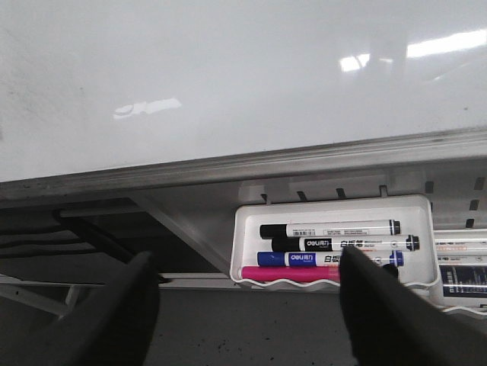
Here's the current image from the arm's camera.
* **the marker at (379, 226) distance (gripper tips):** 28.6 centimeters
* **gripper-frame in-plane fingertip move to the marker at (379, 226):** right 13.4 centimeters, then down 10.7 centimeters
